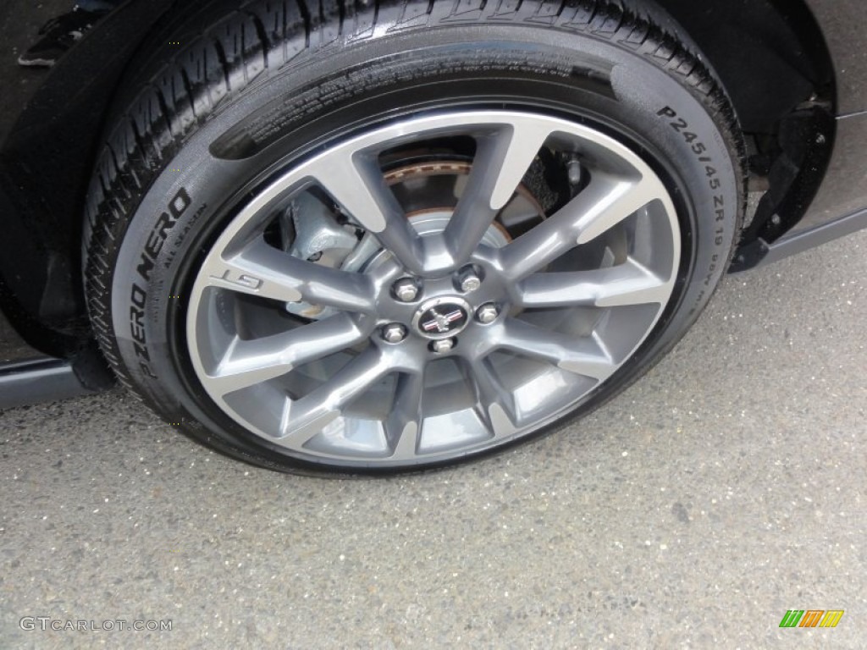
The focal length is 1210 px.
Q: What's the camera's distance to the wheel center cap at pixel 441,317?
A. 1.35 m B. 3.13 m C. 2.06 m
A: A.
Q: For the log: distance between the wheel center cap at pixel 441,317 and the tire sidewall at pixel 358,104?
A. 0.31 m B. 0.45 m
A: A.
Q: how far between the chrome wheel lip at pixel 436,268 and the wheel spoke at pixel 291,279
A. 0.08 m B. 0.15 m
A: B.
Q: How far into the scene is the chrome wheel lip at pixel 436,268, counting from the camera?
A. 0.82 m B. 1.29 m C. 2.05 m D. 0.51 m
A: B.
